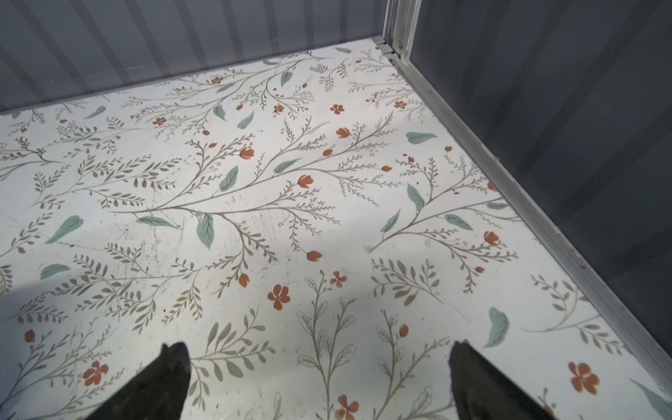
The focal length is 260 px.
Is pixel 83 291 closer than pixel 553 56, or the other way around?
pixel 83 291

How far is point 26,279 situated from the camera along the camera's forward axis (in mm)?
200

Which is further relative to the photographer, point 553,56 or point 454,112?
point 454,112

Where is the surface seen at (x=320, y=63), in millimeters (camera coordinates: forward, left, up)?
(366, 23, 191)

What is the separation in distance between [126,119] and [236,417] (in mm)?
330

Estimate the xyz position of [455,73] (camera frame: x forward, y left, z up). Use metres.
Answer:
(0.361, -0.158, 0.172)

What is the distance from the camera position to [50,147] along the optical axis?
0.920 feet

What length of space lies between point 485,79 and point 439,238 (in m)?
0.211

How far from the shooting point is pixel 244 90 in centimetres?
33.4

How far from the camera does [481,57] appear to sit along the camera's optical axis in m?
0.316

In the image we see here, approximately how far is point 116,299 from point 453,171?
11.95 inches

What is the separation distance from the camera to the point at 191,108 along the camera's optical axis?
317 mm

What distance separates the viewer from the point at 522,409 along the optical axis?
6.6 centimetres

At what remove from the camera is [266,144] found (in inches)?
11.08

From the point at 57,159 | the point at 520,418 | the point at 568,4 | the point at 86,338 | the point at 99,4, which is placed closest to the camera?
the point at 520,418

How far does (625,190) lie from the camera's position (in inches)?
8.64

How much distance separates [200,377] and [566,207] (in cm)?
33.9

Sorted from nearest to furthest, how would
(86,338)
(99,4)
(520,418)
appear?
(520,418) < (86,338) < (99,4)

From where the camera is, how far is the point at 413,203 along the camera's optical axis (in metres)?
0.240

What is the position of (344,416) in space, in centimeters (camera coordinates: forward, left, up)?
(15.9, -0.5, -11.5)

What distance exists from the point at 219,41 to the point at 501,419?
1.538ft

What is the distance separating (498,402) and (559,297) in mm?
170

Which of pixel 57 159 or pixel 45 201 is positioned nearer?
pixel 45 201
